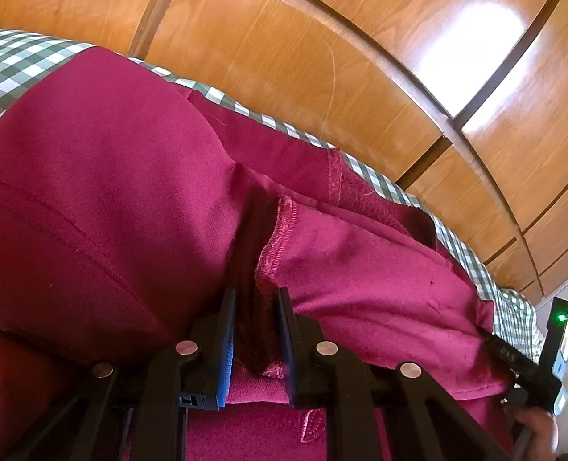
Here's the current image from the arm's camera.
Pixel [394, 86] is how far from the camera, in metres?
~0.28 m

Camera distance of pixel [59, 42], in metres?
~0.15 m

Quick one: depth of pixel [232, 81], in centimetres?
~27 cm

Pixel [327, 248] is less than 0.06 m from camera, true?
No

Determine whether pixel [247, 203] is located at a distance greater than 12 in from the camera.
No

